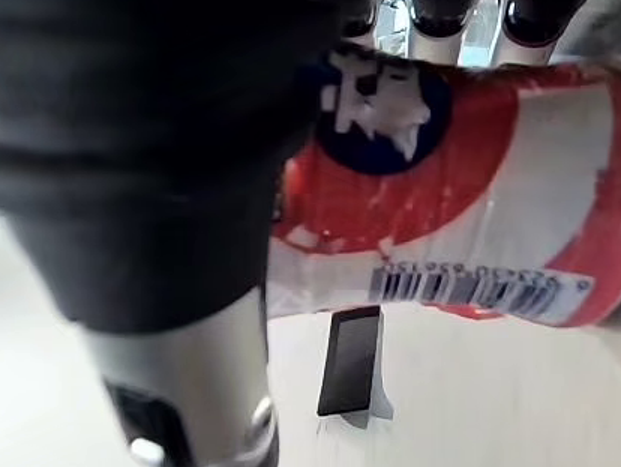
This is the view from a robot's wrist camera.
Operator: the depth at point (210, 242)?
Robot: 6cm
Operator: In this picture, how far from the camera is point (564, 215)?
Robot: 10cm
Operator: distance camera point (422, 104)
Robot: 10cm
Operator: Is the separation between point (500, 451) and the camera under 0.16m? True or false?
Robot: false
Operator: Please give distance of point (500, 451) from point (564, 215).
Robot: 15cm
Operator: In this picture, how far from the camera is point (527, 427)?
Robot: 18cm
